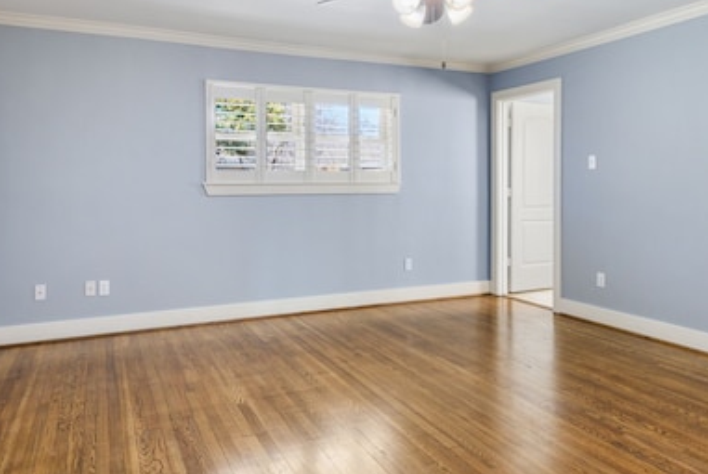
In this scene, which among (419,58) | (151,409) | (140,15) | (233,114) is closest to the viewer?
(151,409)

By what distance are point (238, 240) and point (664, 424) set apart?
3.36 meters

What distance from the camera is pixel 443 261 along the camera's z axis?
5819 millimetres

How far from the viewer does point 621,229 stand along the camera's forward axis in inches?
182

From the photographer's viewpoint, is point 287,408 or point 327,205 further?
point 327,205

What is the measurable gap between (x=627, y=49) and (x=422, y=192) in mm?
2289

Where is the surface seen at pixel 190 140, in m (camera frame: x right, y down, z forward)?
(-1.44, -0.86, 4.50)

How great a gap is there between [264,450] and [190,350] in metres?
1.66

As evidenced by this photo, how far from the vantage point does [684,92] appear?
4.03 meters

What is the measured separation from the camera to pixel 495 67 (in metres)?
5.78

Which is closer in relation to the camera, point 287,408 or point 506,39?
point 287,408

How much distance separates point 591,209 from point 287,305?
2.92 meters

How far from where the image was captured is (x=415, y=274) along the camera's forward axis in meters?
5.68

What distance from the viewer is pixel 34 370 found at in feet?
11.7

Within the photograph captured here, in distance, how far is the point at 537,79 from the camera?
17.3 ft

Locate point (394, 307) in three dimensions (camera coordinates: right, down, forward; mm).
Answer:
(397, 675, 5438)

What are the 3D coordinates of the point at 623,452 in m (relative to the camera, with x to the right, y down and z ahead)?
(1.23, 0.97, 2.63)

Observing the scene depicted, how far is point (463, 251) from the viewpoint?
233 inches

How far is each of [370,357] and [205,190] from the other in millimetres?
2025

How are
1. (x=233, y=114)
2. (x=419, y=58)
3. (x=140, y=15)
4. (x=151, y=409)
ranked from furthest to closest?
(x=419, y=58), (x=233, y=114), (x=140, y=15), (x=151, y=409)

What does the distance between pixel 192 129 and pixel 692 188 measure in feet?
13.2

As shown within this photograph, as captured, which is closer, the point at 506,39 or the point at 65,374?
the point at 65,374

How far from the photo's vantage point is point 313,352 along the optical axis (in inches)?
159
